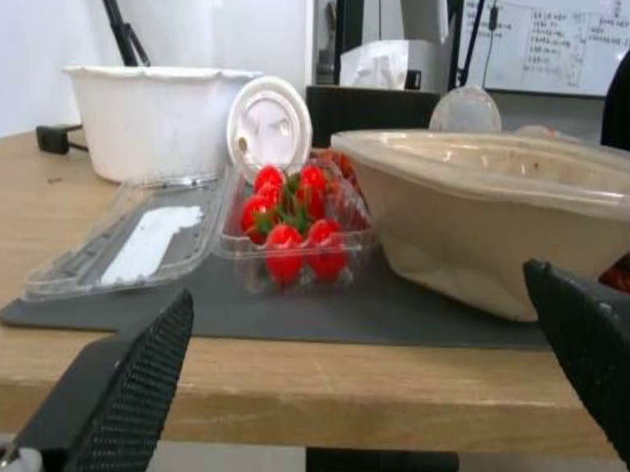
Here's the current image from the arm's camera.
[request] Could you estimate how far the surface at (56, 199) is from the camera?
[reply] 0.394 metres
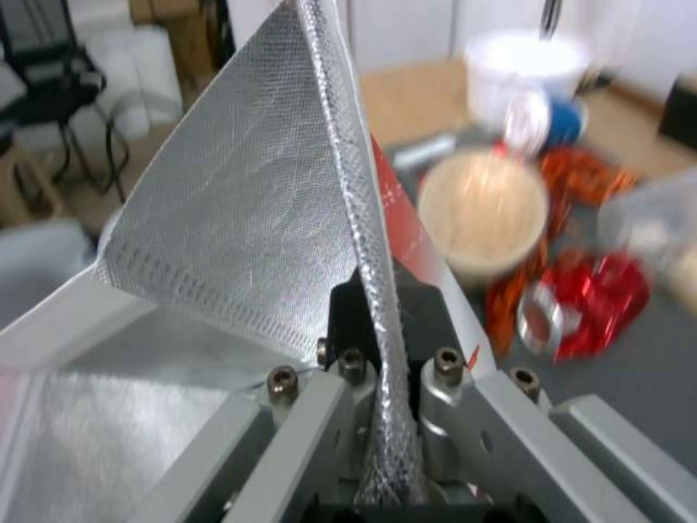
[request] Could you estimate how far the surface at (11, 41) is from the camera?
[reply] 1.814 metres
